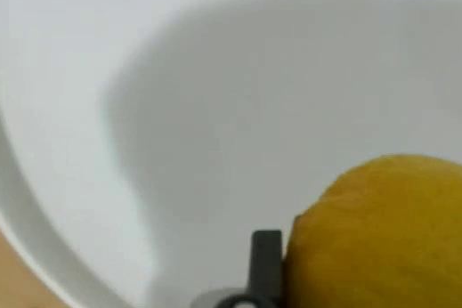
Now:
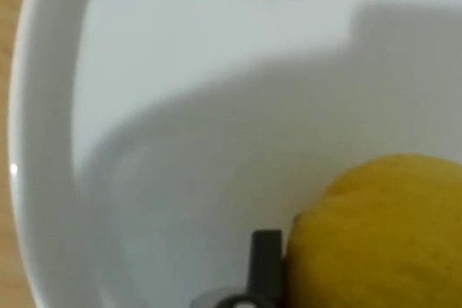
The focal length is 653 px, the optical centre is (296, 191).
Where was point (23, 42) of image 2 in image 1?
out of view
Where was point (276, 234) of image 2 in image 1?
on the gripper
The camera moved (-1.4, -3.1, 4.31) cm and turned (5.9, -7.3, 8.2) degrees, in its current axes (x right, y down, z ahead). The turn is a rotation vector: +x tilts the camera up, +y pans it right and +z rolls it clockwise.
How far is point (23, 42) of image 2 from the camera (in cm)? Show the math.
Same point in image 1: out of view, so can't triangulate
Estimated depth ≈ 14.3 cm
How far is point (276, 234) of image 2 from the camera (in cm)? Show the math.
Same point in image 1: it moves with the camera, so can't triangulate
Estimated depth ≈ 15.4 cm
